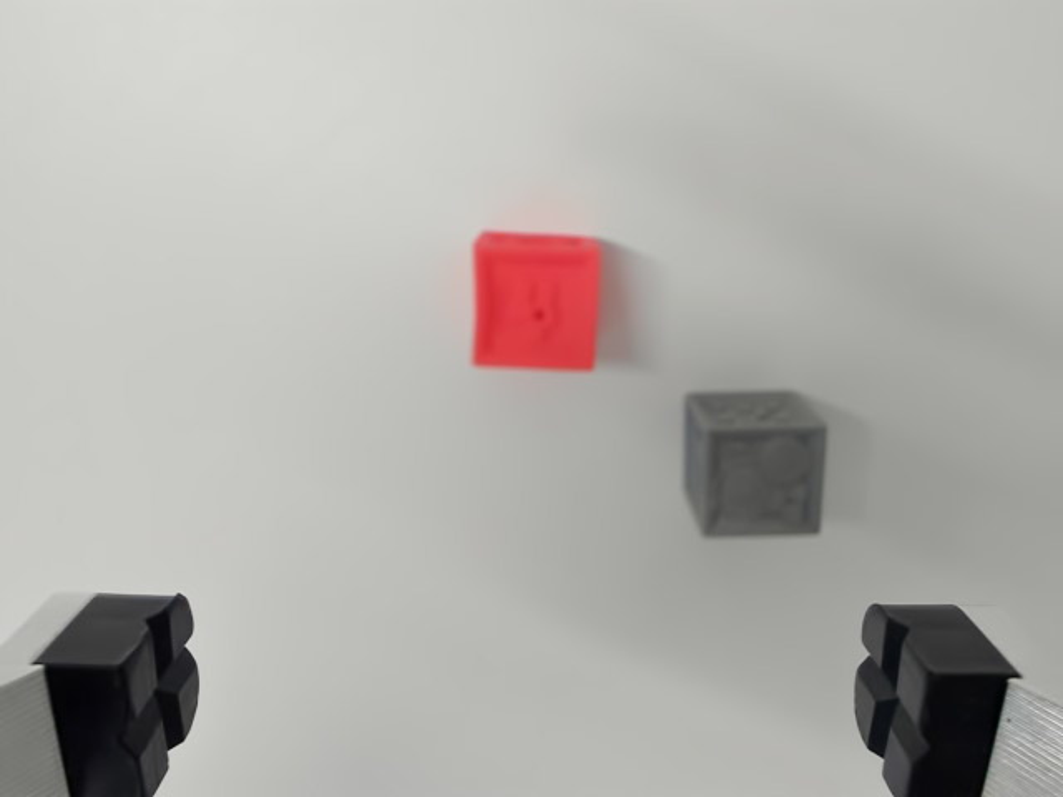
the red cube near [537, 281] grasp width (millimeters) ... 51
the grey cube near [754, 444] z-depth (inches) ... 15
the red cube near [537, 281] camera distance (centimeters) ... 36
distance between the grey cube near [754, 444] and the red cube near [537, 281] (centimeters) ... 12
